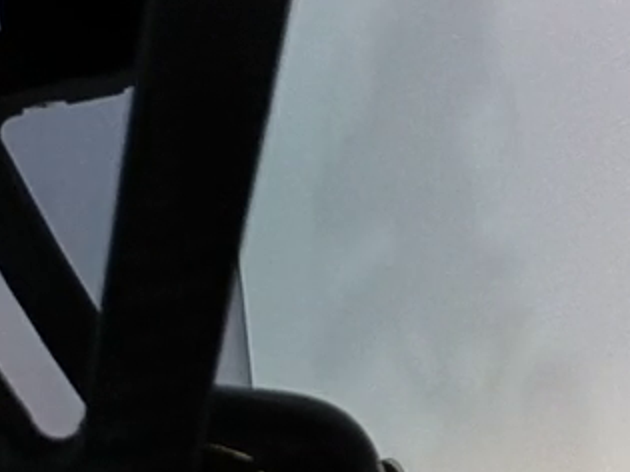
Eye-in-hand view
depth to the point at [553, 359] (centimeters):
40.9
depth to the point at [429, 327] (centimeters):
49.8
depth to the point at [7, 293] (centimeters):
55.5
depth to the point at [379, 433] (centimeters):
52.6
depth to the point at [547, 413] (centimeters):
40.8
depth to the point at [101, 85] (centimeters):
11.7
